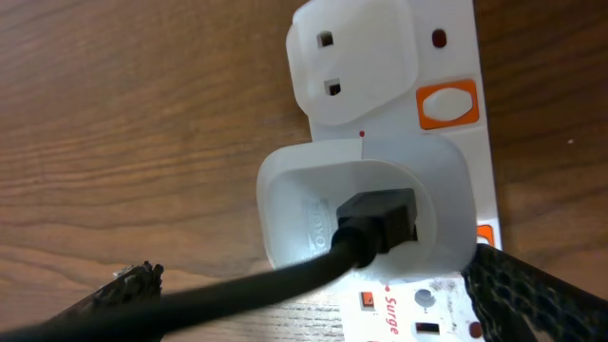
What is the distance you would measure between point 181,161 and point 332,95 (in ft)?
0.357

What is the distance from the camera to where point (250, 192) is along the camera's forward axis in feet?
0.560

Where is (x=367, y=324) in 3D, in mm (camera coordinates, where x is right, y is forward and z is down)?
(28, 131, 66)

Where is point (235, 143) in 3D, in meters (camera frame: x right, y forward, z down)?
(-0.036, 0.170, -0.014)

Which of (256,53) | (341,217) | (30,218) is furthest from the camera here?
(30,218)

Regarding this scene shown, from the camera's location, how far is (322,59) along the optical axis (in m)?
0.118

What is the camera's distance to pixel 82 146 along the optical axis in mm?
212

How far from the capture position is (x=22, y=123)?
232mm

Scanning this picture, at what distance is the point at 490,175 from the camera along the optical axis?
0.111m

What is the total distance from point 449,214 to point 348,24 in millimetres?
76

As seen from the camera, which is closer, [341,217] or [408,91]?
[341,217]

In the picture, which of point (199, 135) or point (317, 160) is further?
point (199, 135)

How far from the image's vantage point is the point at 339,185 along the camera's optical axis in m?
0.090

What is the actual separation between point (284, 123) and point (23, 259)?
263 millimetres

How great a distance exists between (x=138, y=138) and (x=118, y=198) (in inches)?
1.80

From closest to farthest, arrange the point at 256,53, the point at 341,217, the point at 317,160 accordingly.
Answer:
the point at 341,217, the point at 317,160, the point at 256,53

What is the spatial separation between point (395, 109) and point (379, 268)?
5.6cm

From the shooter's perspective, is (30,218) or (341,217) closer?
(341,217)

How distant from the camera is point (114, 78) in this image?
0.194 meters

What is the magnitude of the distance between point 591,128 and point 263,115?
13.8cm

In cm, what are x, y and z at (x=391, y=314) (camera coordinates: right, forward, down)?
(3.7, 12.6, 6.0)

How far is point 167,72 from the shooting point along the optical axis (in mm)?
180

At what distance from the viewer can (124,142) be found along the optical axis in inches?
7.80
